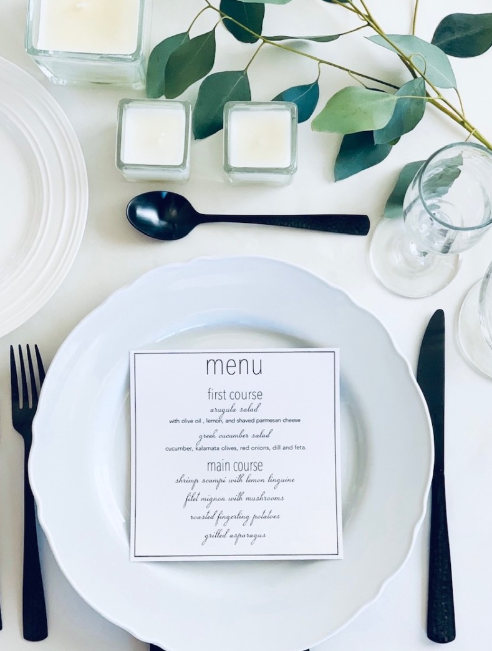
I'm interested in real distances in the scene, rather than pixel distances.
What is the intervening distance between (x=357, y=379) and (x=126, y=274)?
0.85ft

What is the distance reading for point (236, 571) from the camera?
58 centimetres

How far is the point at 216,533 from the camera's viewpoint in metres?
0.58

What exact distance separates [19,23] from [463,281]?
55 centimetres

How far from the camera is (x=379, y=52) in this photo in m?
0.64

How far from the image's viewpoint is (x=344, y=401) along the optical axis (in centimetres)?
60

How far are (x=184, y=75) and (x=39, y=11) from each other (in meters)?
0.15

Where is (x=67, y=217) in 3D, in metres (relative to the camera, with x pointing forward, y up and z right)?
(0.60, 0.11, -0.18)

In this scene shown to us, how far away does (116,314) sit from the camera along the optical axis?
0.57 metres

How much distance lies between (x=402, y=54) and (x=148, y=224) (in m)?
0.30

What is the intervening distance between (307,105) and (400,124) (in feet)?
0.33

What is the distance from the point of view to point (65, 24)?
22.4 inches

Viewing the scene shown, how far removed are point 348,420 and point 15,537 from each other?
353mm

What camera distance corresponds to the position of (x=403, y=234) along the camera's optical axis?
63cm

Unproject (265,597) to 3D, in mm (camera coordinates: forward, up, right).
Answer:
(567, -258, 19)

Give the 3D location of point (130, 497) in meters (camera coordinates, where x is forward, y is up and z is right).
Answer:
(0.58, -0.17, -0.11)

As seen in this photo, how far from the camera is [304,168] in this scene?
0.63 metres

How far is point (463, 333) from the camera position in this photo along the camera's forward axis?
0.62 metres
